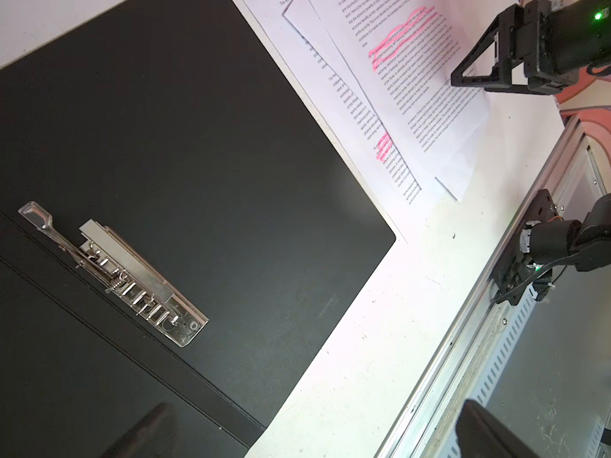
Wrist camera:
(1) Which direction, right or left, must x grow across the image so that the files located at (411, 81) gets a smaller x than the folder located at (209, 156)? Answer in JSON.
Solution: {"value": "left"}
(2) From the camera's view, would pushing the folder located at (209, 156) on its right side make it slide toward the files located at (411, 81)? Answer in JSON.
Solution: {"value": "no"}
